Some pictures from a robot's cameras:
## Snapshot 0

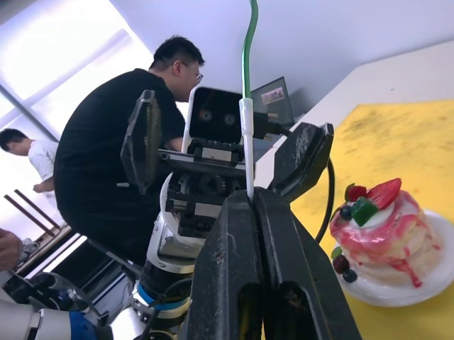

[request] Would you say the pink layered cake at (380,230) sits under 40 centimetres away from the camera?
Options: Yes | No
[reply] Yes
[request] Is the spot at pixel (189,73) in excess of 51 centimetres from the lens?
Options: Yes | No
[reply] Yes
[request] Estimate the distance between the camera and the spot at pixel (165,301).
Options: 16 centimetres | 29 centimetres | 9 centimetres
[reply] 29 centimetres
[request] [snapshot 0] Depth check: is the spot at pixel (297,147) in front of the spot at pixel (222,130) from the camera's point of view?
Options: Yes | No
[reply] Yes
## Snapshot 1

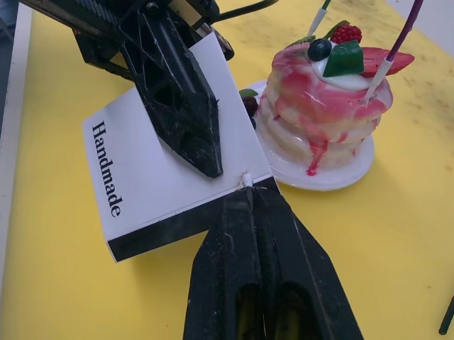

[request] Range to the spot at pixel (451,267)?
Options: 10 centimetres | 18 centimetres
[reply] 18 centimetres
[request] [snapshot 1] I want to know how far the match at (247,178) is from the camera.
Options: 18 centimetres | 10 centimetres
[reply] 10 centimetres
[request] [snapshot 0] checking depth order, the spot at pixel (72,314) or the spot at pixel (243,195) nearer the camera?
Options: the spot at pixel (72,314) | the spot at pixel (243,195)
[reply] the spot at pixel (243,195)
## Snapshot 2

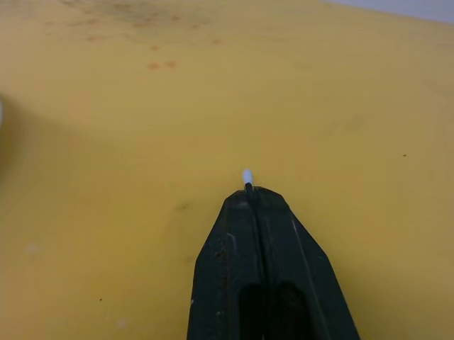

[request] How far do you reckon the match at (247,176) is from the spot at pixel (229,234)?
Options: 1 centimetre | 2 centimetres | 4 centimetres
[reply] 4 centimetres
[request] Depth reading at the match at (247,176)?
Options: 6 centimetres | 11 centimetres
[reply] 11 centimetres
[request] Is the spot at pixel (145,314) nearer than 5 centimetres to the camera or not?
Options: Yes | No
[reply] No
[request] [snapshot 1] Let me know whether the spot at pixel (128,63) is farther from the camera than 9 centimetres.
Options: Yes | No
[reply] Yes
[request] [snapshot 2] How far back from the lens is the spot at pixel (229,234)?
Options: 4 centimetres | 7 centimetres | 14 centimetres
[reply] 7 centimetres
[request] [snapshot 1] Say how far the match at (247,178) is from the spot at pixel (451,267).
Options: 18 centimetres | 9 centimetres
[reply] 18 centimetres
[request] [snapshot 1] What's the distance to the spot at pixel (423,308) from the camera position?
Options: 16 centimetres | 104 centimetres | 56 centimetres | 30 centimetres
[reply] 16 centimetres
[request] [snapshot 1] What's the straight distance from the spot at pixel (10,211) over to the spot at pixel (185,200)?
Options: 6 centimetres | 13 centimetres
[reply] 13 centimetres
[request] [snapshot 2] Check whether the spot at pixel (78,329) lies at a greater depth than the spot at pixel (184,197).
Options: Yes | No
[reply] No
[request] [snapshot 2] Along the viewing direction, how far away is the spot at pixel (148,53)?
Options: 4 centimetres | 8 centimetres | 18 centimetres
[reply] 18 centimetres
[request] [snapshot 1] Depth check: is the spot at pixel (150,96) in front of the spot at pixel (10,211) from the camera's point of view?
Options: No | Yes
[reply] Yes
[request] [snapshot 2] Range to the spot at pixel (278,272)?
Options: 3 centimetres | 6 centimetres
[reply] 6 centimetres
